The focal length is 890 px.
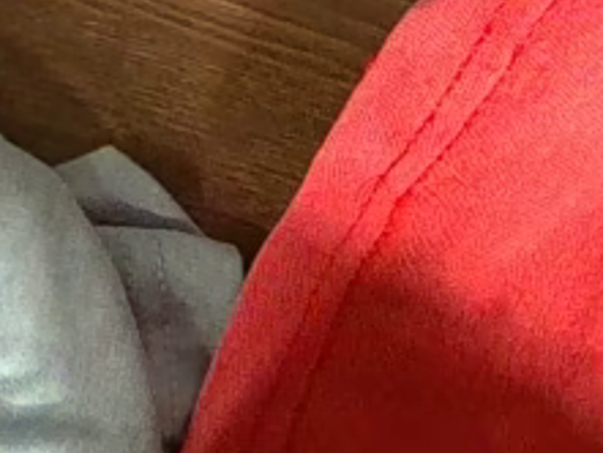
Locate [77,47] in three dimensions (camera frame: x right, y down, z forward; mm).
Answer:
(-42, -34, 166)

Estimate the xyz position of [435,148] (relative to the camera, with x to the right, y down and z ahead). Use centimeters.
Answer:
(2.2, -1.3, 14.8)

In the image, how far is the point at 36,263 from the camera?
15.1 cm

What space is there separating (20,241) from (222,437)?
0.05 metres

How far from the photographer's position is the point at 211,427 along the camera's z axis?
0.481 ft

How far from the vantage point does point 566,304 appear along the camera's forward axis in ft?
0.52

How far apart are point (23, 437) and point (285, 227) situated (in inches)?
2.33

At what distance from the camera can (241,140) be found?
6.56 inches

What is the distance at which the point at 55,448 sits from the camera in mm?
150

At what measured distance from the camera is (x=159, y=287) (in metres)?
0.16

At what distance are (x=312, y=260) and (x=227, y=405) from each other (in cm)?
2.8

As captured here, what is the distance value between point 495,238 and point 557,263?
1.2 cm

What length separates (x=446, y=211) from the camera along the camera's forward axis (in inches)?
6.03

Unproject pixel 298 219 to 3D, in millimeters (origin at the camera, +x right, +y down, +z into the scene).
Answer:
(-1, -1, 146)

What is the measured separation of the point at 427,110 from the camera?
0.475ft

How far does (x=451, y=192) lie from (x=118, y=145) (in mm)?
62

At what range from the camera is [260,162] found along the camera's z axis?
16.6 centimetres

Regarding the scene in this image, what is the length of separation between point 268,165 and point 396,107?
1.25 inches
